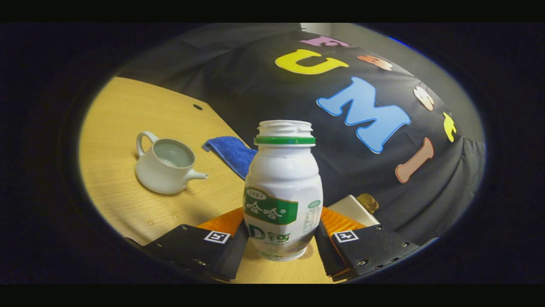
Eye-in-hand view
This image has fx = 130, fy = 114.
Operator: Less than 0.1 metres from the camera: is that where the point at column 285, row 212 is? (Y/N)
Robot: Y
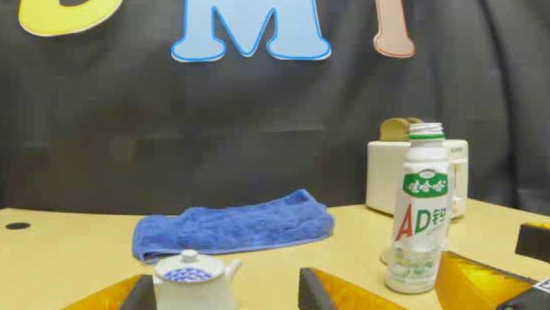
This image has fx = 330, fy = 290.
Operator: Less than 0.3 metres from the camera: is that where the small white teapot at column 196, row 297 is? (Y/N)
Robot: Y
